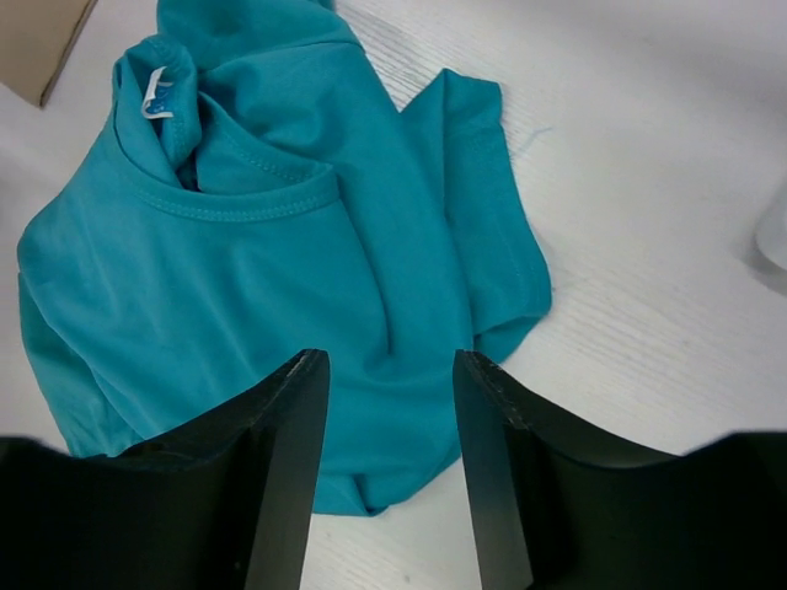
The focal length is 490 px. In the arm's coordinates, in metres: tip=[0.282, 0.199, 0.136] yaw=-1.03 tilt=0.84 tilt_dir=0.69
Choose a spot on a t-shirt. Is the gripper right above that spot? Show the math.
T-shirt: pixel (255, 214)
Where the gripper would land: (420, 331)
Error right in the picture: about -0.079 m
Error up in the picture: about 0.057 m
Picture right, in the arm's axes = (cos(yaw), sin(yaw)) = (cos(-1.03), sin(-1.03)) = (0.515, -0.857)
Picture up, in the arm's axes = (-sin(yaw), cos(yaw)) = (0.857, 0.515)
Move = error right * picture right + error up * picture up = -0.079 * (0.515, -0.857) + 0.057 * (0.857, 0.515) = (0.008, 0.097) m
Target = tip + move = (0.282, 0.199) + (0.008, 0.097) = (0.290, 0.296) m
Distance to move = sqrt(0.008^2 + 0.097^2) = 0.097 m
Lined up (within 0.02 m)? 0.097 >= 0.02, so no
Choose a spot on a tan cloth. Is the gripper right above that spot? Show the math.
Tan cloth: pixel (39, 30)
Where the gripper would land: (420, 331)
Error right in the picture: about -0.257 m
Error up in the picture: about 0.190 m
Picture right, in the arm's axes = (cos(yaw), sin(yaw)) = (cos(-1.03), sin(-1.03)) = (0.515, -0.857)
Picture up, in the arm's axes = (-sin(yaw), cos(yaw)) = (0.857, 0.515)
Move = error right * picture right + error up * picture up = -0.257 * (0.515, -0.857) + 0.190 * (0.857, 0.515) = (0.030, 0.318) m
Target = tip + move = (0.282, 0.199) + (0.030, 0.318) = (0.312, 0.517) m
Distance to move = sqrt(0.030^2 + 0.318^2) = 0.319 m
Lined up (within 0.02 m)? 0.319 >= 0.02, so no
